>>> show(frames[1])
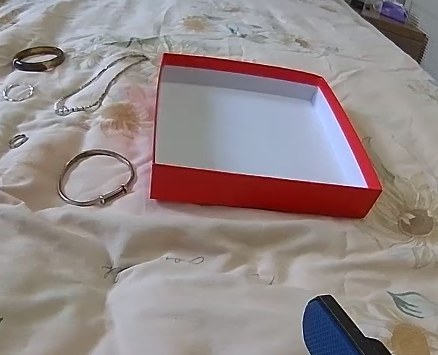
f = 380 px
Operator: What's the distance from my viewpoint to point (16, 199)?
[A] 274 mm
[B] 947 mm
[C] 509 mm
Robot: A
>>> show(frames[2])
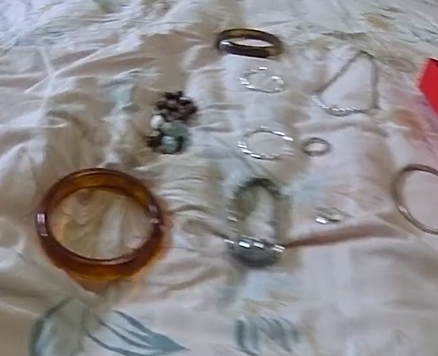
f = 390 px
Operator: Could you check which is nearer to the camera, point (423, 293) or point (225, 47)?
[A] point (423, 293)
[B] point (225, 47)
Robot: A
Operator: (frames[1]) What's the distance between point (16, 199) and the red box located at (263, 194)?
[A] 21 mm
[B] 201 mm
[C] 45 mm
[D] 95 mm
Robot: B
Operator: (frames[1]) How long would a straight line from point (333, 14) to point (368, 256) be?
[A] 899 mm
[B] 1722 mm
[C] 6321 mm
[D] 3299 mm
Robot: A
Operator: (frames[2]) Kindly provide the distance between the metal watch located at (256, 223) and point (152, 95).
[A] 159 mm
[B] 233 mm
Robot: A
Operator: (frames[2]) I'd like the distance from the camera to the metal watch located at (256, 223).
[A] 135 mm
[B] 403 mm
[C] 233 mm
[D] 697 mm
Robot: C
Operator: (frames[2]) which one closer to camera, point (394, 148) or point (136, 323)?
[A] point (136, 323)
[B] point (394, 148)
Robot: A
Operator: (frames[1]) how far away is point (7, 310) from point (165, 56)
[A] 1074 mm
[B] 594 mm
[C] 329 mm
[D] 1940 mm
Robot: C
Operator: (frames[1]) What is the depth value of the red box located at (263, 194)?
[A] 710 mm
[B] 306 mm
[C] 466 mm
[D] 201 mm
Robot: B
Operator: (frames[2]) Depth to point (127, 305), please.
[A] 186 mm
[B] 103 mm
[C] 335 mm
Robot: A
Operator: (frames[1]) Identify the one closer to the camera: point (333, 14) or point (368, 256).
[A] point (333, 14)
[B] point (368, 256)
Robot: B
